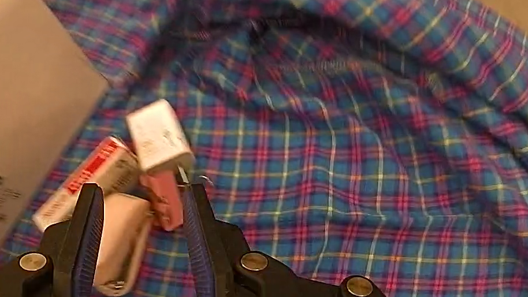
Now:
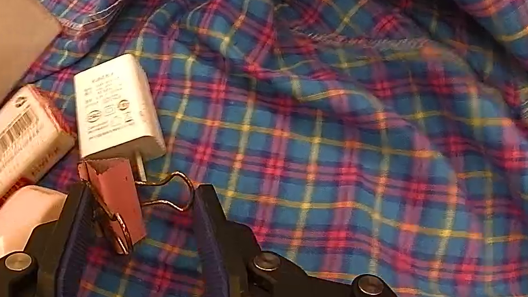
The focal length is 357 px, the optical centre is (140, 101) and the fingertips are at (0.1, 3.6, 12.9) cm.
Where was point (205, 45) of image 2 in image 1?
[208, 82]
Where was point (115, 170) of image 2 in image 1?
[163, 178]
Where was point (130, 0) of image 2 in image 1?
[153, 56]
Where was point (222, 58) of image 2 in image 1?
[221, 90]
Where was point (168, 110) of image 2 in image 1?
[188, 128]
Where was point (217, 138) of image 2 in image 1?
[223, 142]
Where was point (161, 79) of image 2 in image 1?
[181, 109]
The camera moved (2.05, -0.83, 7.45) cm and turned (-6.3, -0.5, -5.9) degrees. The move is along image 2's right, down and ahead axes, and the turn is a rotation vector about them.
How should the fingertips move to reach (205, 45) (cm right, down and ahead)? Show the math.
Match in image 1: (208, 82)
Lens distortion: small
Without the rotation = (208, 82) rotated by (6.3, 0.5, 5.9) degrees = (216, 50)
Parallax in x = 216 − 205 = 11 px
Pixels from centre = 216 − 140 = 76 px
Depth = (focal length × move right − pixels from centre × move ahead) ÷ parallax = (357 × 2.05 − 76 × 7.45) ÷ 11 = (731.85 − 566.2) ÷ 11 = 165.65 ÷ 11 = 15.1 cm
Right of the camera = (x − centre x) × depth ÷ focal length = (205 − 140) × 15.1 ÷ 357 = 2.7 cm
Down from the camera = (y − centre y) × depth ÷ focal length = (45 − 101) × 15.1 ÷ 357 = -2.4 cm
From the fingertips = (right, down, depth) − fingertips = (2.7, -2.4, 15.1) − (0.1, 3.6, 12.9) = (2.6, -6.0, 2.2) cm
Between the fingers? no
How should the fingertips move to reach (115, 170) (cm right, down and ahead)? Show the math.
Match in image 1: (163, 178)
Lens distortion: small
Without the rotation = (163, 178) rotated by (6.3, 0.5, 5.9) degrees = (160, 140)
Parallax in x = 160 − 115 = 45 px
Pixels from centre = 160 − 140 = 20 px
Depth = (focal length × move right − pixels from centre × move ahead) ÷ parallax = (357 × 2.05 − 20 × 7.45) ÷ 45 = (731.85 − 149) ÷ 45 = 582.85 ÷ 45 = 13.0 cm
Right of the camera = (x − centre x) × depth ÷ focal length = (115 − 140) × 13.0 ÷ 357 = -0.9 cm
Down from the camera = (y − centre y) × depth ÷ focal length = (170 − 101) × 13.0 ÷ 357 = 2.5 cm
From the fingertips = (right, down, depth) − fingertips = (-0.9, 2.5, 13.0) − (0.1, 3.6, 12.9) = (-1.0, -1.1, 0.1) cm
Between the fingers? maybe
